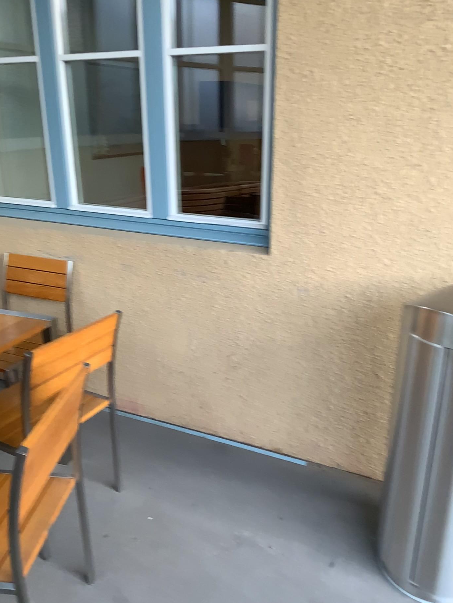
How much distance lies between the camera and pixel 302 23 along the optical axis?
76.1 inches

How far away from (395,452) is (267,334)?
0.86m

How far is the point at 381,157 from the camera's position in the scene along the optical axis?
194 cm

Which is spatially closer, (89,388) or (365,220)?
(365,220)

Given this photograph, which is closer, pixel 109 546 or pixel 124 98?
pixel 109 546

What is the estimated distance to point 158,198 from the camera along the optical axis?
2.58 m

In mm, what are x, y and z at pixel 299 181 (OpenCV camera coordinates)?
(295, -486, 2110)

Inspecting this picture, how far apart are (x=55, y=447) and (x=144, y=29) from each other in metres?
1.91

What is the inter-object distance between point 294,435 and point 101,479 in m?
0.91

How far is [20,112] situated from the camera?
11.0 ft

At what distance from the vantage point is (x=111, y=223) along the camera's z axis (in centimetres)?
265

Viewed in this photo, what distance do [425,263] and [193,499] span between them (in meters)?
1.37

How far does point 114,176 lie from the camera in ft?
14.6

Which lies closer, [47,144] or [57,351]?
[57,351]

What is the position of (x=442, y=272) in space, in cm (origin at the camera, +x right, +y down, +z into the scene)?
(81, -11, 196)

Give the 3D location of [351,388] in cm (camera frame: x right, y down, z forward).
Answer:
(55, 38, 230)

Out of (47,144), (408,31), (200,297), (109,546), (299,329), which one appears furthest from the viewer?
(47,144)

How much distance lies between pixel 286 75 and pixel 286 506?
176 cm

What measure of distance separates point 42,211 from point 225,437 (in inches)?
61.0

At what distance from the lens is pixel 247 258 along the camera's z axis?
2.33 metres

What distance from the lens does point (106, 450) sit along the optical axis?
8.55 feet

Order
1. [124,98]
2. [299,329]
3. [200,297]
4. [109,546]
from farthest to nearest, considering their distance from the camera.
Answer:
[124,98], [200,297], [299,329], [109,546]

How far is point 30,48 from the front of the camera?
3.41 m
